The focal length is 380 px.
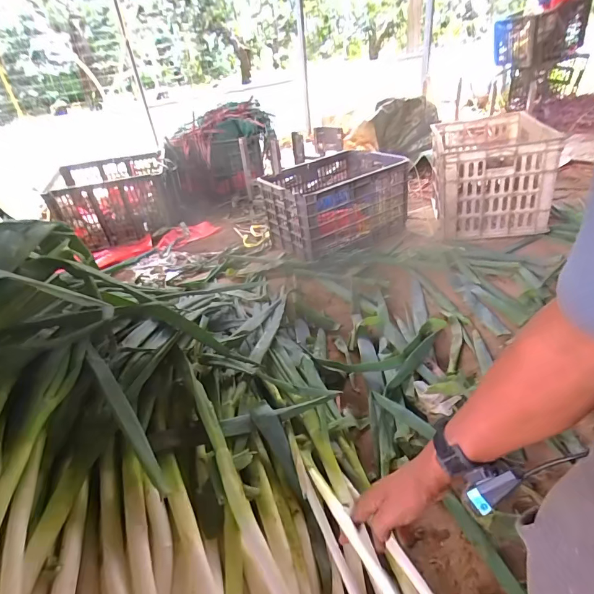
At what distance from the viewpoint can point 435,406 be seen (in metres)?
0.76

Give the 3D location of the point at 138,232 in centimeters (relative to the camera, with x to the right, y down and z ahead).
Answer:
(-65.8, -26.8, 159.5)

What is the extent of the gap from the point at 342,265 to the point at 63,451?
2.979 ft

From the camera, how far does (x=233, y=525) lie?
1.771ft

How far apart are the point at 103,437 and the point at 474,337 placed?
0.81 meters

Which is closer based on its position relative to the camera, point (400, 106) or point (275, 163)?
point (275, 163)

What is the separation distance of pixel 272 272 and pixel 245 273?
0.302ft

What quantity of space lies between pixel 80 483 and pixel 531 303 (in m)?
1.02

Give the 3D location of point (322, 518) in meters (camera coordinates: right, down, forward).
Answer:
(0.038, 0.331, 0.575)

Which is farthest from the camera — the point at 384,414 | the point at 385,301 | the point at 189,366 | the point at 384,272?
the point at 384,272

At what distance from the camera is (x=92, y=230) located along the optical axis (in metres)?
1.54

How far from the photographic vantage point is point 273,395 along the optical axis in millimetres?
771

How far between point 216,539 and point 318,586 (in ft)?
0.51

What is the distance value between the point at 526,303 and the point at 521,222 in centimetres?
40.2

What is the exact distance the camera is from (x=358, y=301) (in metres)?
1.11

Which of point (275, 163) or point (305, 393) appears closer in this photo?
point (305, 393)

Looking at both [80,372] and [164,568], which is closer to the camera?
[164,568]

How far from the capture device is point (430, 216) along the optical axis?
59.15 inches

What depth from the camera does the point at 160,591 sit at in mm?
467

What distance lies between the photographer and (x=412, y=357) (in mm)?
856

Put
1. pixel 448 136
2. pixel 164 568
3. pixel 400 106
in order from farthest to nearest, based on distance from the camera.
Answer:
pixel 400 106 > pixel 448 136 > pixel 164 568

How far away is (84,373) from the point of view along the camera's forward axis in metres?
0.60

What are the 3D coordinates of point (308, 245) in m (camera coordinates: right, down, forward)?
(0.038, -0.171, 1.275)
